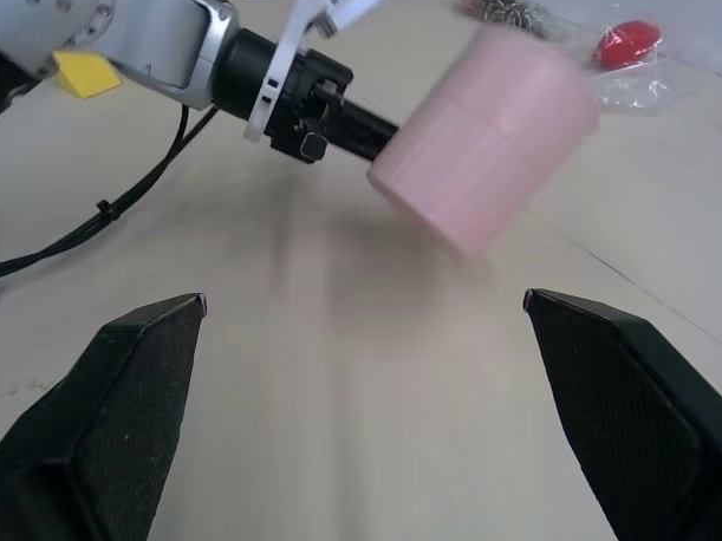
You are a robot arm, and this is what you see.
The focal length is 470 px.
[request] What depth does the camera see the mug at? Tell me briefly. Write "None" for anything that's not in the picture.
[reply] It's about 209 mm away.
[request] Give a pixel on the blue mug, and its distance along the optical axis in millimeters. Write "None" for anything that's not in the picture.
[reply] None
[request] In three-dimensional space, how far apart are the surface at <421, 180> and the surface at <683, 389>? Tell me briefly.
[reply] They're about 164 mm apart.
